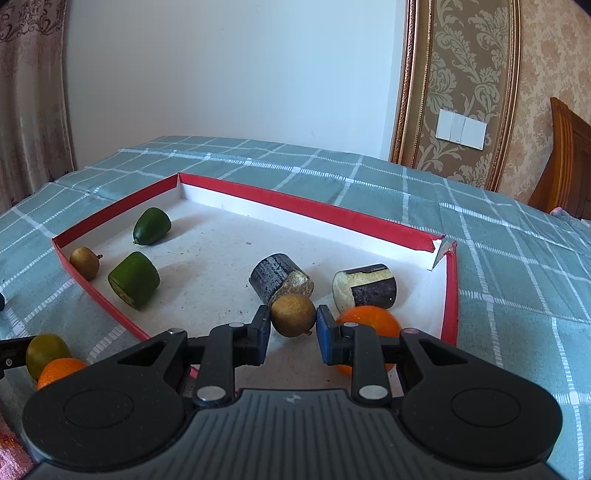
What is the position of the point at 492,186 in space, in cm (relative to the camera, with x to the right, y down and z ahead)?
(66.7, -20.1, 73.3)

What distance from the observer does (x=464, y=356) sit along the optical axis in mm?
66

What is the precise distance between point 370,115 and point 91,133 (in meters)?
1.054

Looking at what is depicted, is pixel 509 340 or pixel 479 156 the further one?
pixel 479 156

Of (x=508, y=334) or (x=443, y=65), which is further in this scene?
(x=443, y=65)

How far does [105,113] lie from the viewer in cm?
78.5

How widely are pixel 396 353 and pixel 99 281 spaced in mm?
232

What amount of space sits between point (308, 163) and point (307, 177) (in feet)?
0.229

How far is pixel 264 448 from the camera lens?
0.040m

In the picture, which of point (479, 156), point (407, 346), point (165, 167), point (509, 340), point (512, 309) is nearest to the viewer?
point (407, 346)

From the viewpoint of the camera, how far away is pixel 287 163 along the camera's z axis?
0.481 metres

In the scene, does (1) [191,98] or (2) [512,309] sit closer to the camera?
(2) [512,309]

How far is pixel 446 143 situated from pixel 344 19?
47.9 cm

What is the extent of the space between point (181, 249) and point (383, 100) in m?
0.755

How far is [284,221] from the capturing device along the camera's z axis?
0.283 m

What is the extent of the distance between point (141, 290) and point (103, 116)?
1.023 meters

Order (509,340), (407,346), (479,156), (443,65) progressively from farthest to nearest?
(479,156), (443,65), (509,340), (407,346)

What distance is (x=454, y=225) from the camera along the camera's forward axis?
32.8 centimetres

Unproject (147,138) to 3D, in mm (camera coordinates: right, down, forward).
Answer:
(-526, -390, 845)

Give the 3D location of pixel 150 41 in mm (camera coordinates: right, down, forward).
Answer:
(-484, -695, 647)

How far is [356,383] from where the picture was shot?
0.061m

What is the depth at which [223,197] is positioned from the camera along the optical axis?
0.307m

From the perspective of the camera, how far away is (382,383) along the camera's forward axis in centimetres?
6.0
